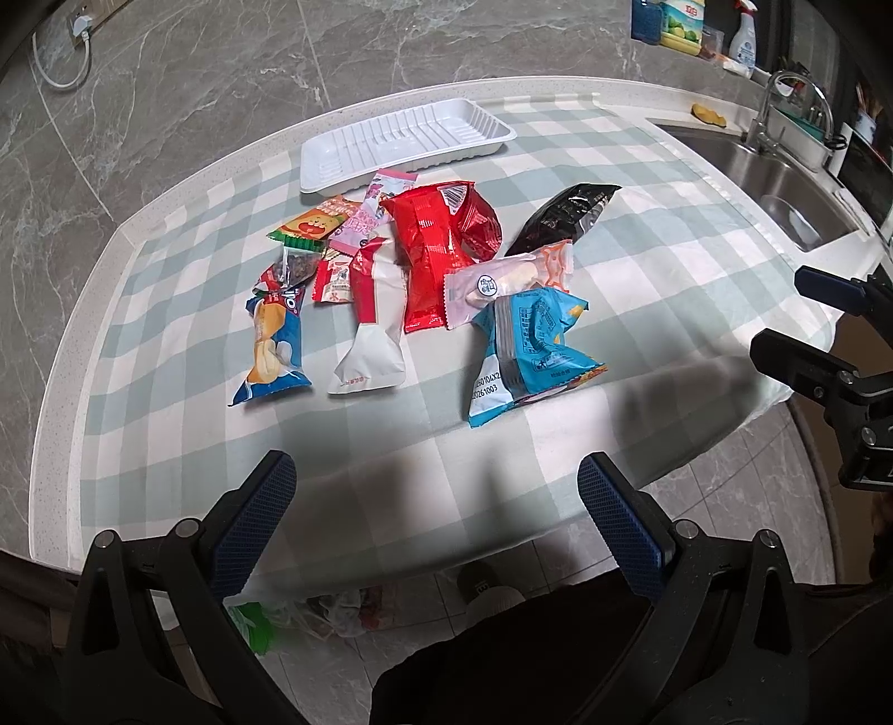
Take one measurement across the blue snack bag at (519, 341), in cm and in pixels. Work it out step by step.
Real size ≈ 6.1 cm
Opposite edges: (502, 297), (542, 397)
Size in the image = √((542 - 502)² + (397 - 297)²) = 108 px
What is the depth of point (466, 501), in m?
0.183
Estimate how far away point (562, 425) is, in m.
0.191
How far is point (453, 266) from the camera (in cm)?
24.1
